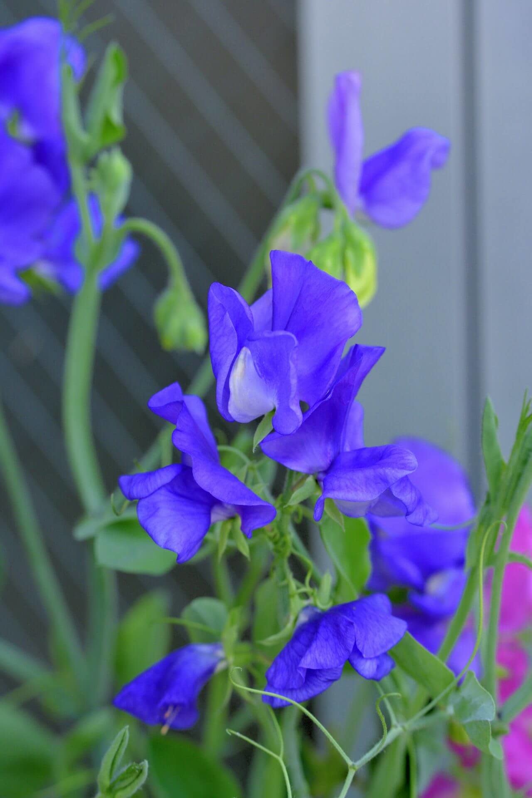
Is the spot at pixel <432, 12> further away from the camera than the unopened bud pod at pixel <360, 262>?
yes
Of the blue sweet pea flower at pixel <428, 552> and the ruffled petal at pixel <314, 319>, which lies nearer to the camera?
the ruffled petal
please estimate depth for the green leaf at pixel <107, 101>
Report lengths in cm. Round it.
roughly 29 cm
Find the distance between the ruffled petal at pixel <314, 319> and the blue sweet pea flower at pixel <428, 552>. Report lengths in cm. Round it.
roughly 9 cm
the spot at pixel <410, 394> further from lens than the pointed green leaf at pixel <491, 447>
yes
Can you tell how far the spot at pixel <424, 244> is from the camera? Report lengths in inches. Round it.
roughly 16 in
